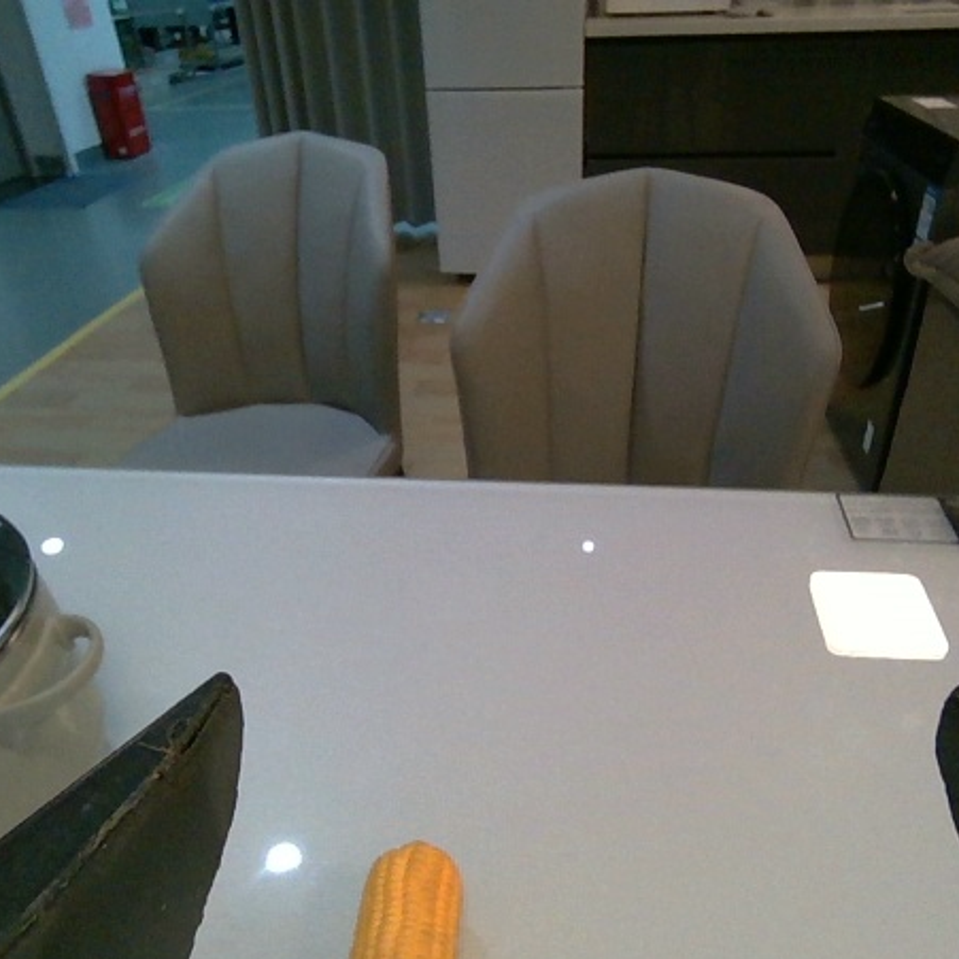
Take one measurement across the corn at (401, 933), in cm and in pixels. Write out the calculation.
Physical span ≈ 4.8 cm
Endpoints: (356, 927), (460, 941)
Apparent span = √((460 - 356)² + (941 - 927)²) = 105 px
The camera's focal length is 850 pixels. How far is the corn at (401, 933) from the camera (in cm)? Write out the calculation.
Depth = focal length · physical span / apparent span = 850 · 4.8 / 105 = 38.9 cm
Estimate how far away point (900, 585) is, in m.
0.686
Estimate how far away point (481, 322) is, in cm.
98.0
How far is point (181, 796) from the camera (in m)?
0.083
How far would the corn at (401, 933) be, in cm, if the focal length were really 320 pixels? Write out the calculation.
Depth = focal length · physical span / apparent span = 320 · 4.8 / 105 = 14.6 cm
